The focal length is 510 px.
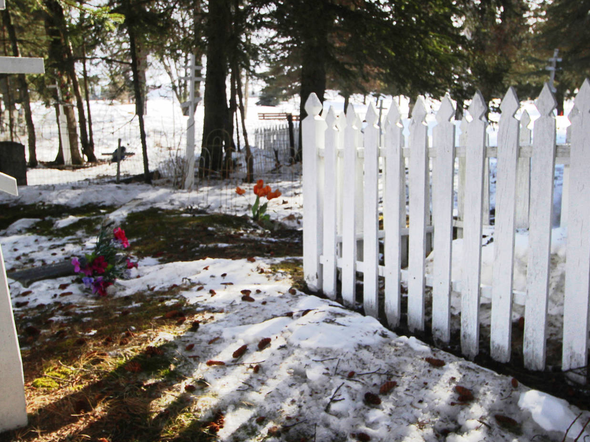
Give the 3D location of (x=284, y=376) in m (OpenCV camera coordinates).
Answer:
(-0.05, 0.76, 2.49)

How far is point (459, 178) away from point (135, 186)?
7.36m

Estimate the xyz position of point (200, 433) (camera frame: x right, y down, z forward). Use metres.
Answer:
(-0.39, 0.87, 2.08)

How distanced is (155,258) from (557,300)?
351cm

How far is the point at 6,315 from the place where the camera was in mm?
2006

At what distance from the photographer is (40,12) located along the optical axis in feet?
41.4

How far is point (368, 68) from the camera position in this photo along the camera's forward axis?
58.1ft

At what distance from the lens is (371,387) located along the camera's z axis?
7.89ft

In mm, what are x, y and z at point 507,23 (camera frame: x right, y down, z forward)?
(7881, -7381, 19628)

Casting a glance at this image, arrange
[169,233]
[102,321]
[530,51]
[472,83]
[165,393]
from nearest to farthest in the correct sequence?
[165,393] < [102,321] < [169,233] < [472,83] < [530,51]

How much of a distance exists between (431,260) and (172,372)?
85.5 inches

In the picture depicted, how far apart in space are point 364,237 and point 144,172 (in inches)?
375

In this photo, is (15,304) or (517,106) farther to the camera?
(15,304)

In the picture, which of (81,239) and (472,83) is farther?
(472,83)

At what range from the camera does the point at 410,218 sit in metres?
3.06

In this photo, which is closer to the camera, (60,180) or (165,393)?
(165,393)

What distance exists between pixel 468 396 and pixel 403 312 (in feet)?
4.29

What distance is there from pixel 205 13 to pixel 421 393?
373 inches

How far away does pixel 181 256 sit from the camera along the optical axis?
16.6ft

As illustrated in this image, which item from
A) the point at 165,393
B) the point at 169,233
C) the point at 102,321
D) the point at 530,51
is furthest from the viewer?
the point at 530,51

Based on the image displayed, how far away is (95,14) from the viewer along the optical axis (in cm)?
614

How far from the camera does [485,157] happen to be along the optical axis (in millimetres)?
2752

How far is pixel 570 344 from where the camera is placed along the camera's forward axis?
8.40ft
